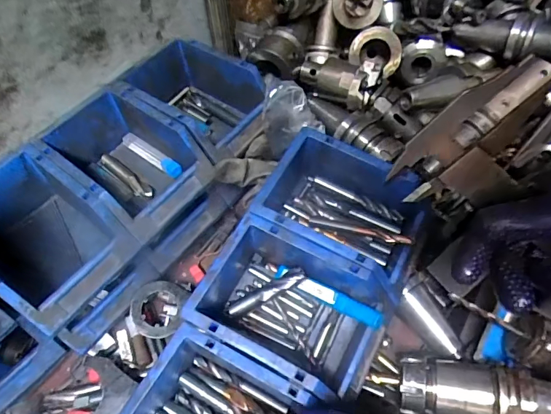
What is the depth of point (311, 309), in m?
0.34
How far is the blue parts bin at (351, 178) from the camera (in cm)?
41.1
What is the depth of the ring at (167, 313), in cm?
43.9
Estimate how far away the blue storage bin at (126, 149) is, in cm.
44.8
